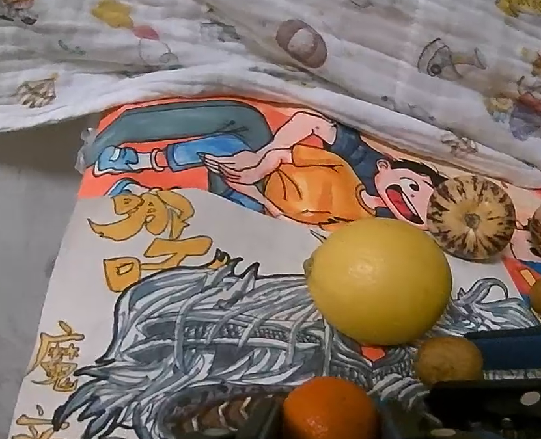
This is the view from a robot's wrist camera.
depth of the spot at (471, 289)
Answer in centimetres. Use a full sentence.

The spot at (471, 289) appears at a camera distance of 25.2 centimetres.

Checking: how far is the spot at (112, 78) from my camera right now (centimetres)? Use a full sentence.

The distance from the camera to the spot at (112, 78) is 32.0 centimetres.

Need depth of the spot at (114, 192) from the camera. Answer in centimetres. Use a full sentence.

The estimated depth of the spot at (114, 192) from the camera is 24.2 centimetres.

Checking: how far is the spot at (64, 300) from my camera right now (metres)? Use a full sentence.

The camera is separated from the spot at (64, 300) by 0.179 metres.

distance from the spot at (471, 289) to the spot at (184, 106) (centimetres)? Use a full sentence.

The direct distance between the spot at (471, 289) and the spot at (184, 106) works out to 21.1 centimetres.

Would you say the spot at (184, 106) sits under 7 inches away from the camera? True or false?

false

